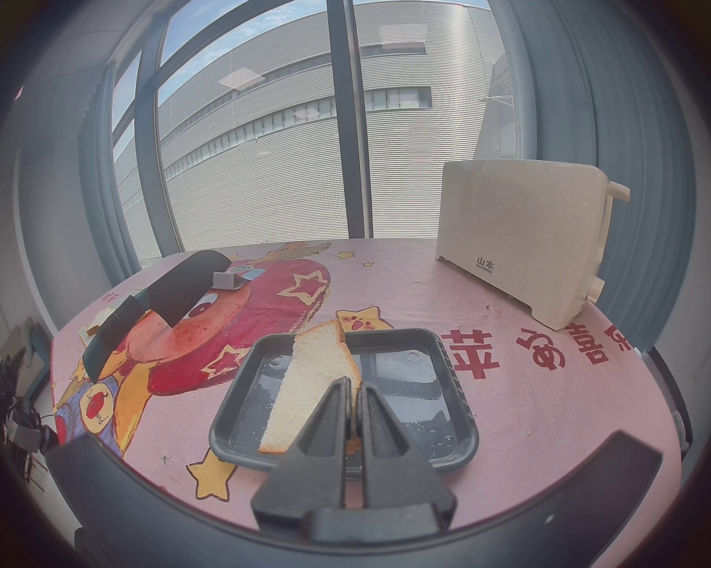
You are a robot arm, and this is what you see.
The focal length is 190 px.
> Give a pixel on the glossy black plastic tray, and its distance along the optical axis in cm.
column 404, row 391, 12.0cm
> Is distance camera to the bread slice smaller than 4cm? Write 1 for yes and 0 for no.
0
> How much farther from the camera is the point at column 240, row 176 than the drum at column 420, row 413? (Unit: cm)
The camera can't see the drum from here.
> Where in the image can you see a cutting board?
I don't see a cutting board.
